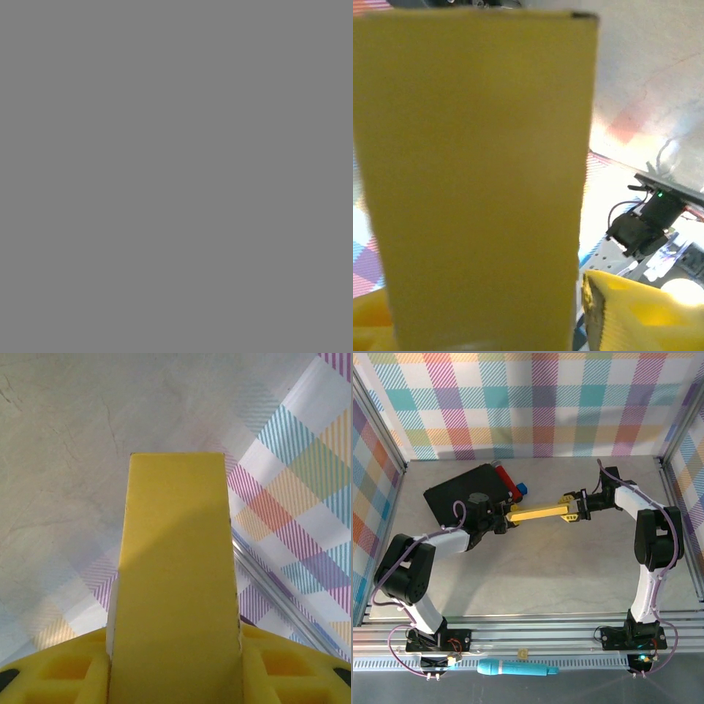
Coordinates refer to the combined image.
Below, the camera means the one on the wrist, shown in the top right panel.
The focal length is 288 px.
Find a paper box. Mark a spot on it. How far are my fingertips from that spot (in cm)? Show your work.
Where the fingertips would meet: pixel (515, 284), depth ≈ 9.3 cm
Paper box: pixel (470, 168), depth ≈ 5.3 cm
Forward = object depth - fingertip depth = 5.3 - 9.3 = -4.0 cm
Right of the fingertips ≈ -0.9 cm
Down from the fingertips ≈ -3.7 cm
Straight-line distance = √(forward² + right² + down²) = √((-4.0)² + (-0.9)² + (-3.7)²) = 5.5 cm
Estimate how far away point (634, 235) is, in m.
0.537
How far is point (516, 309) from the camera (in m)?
0.066
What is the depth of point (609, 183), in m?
0.898
